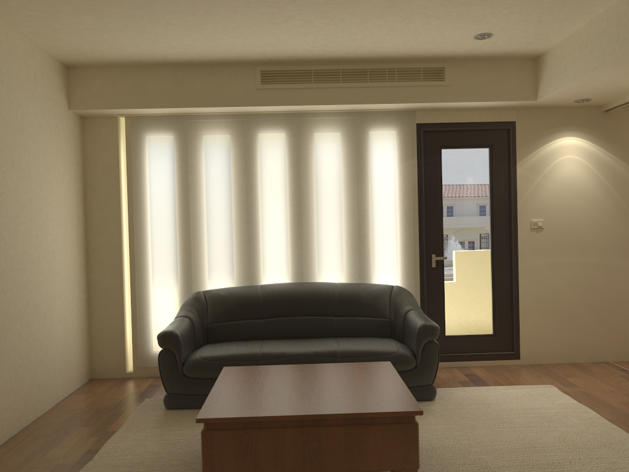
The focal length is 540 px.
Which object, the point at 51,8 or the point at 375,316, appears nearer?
the point at 51,8

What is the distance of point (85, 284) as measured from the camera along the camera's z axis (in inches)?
211

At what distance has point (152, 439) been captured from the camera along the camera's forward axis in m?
3.82

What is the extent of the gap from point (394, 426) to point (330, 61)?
3472 mm

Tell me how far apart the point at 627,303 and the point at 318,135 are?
3580 mm

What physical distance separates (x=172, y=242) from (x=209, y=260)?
40 cm

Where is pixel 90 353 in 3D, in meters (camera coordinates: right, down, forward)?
(-2.23, 1.17, 5.42)

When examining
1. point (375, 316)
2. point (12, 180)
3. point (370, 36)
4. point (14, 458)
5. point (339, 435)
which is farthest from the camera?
point (375, 316)

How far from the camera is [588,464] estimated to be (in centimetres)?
325

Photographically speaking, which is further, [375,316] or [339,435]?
[375,316]

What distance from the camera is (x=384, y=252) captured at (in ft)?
17.9

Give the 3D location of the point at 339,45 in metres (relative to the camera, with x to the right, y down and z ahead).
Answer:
(0.22, -1.63, 4.66)

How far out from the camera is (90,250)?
540cm

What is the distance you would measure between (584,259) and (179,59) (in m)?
4.42

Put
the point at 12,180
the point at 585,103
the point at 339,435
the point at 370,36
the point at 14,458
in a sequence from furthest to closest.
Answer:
the point at 585,103, the point at 370,36, the point at 12,180, the point at 14,458, the point at 339,435

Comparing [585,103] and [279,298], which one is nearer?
[279,298]

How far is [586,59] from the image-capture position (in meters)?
4.29

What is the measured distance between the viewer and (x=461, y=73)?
5.17 m

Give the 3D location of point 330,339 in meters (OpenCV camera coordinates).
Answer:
(0.14, 0.90, 4.76)

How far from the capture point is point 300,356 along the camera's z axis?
4.42 meters

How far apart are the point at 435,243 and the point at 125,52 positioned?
11.2ft

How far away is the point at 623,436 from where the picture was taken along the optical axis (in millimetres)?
3649

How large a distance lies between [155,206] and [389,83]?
257cm
